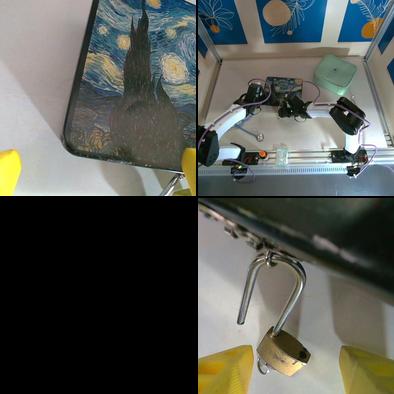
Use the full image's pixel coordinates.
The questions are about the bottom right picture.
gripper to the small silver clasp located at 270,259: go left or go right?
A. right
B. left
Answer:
B
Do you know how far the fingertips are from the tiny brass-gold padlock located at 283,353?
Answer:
0.8 cm
